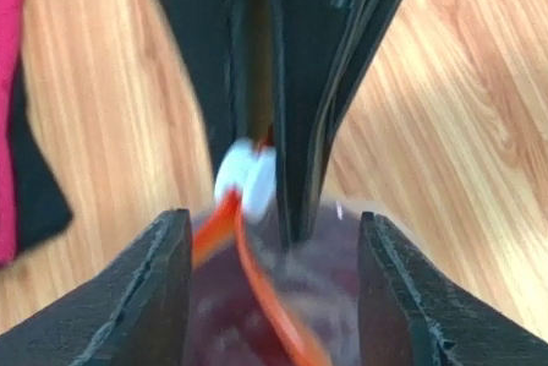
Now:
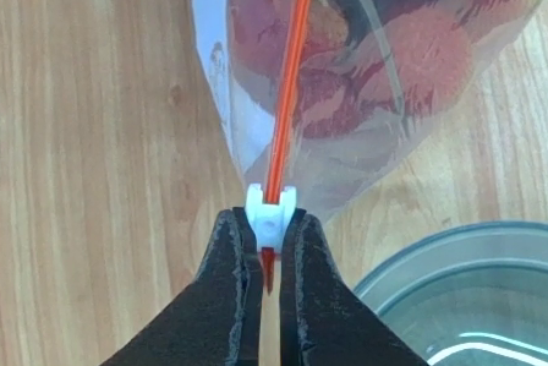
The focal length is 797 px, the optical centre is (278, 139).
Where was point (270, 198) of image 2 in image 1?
moved
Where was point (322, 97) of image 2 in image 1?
out of view
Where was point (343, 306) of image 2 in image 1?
on the gripper
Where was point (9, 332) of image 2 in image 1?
out of view
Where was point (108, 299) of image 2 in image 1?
out of view
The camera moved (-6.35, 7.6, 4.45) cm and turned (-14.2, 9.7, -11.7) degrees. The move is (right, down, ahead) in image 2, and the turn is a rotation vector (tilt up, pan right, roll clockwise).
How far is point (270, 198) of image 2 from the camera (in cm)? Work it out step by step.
In image 1: it moved, so can't triangulate
Depth ≈ 14.7 cm
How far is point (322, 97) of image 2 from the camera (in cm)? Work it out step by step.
In image 1: out of view, so can't triangulate
Depth ≈ 16.3 cm
